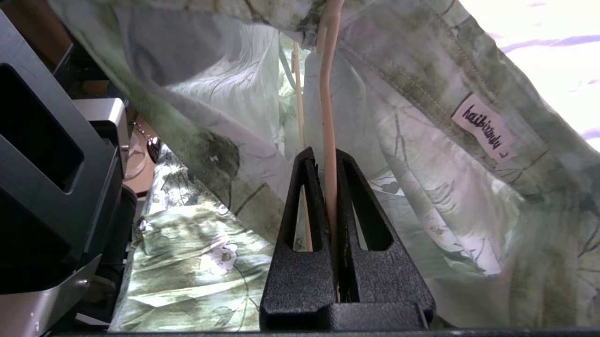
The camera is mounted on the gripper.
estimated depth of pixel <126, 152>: 0.505 meters
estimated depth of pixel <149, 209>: 0.377 meters
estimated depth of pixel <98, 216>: 0.404 meters
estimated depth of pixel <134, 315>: 0.294 meters
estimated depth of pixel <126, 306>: 0.301 meters
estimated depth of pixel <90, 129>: 0.409 meters
